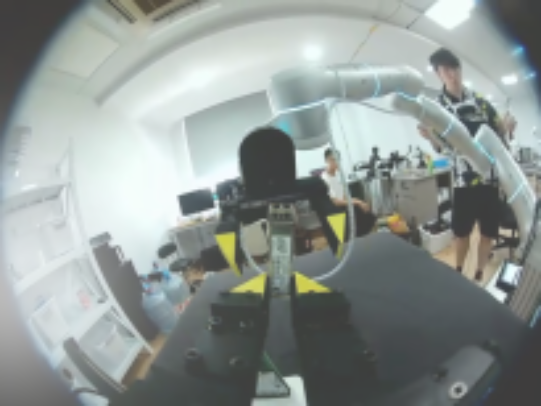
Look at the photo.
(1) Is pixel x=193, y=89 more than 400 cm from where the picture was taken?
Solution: No.
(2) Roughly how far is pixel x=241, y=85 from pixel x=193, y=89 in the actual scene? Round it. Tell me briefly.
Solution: Between pixel x=241, y=85 and pixel x=193, y=89, the distance is 77 cm.
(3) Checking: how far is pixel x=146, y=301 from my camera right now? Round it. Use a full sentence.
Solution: From the viewpoint of this photo, pixel x=146, y=301 is 102 cm away.
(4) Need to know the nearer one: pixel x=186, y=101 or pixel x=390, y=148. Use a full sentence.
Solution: Between pixel x=186, y=101 and pixel x=390, y=148, the lens is nearest to pixel x=186, y=101.
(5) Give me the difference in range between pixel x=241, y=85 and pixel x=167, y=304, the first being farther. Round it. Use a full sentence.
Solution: The camera's distance to pixel x=241, y=85 is greater than its distance to pixel x=167, y=304 by 117 cm.
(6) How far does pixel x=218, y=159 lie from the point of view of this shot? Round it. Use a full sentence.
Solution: As far as I can tell, pixel x=218, y=159 is 281 cm from the camera.
